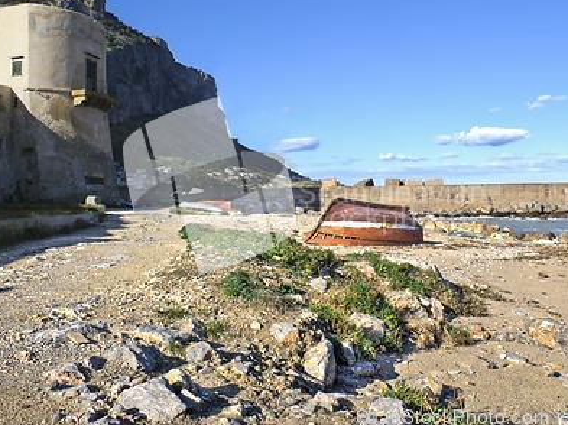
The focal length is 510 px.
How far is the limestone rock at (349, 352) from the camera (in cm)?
613.7
